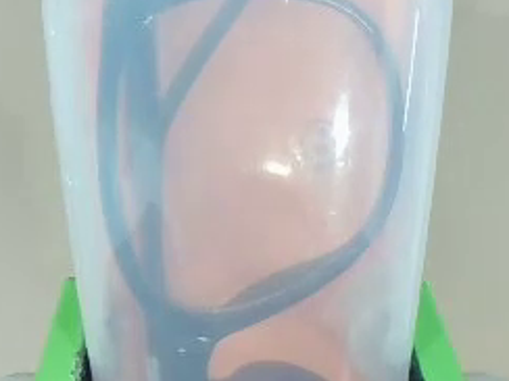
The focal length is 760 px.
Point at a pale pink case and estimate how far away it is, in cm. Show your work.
Pixel: (245, 138)
Opposite edges: (71, 233), (424, 233)
Size in pixels = 424 - 71 = 353 px
Actual size: about 5.4 cm
Distance from the camera = focal length * actual size / size in pixels = 760 * 5.4 / 353 = 11.6 cm
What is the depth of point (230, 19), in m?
0.103
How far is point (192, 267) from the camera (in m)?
0.111
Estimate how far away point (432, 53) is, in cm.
10.8
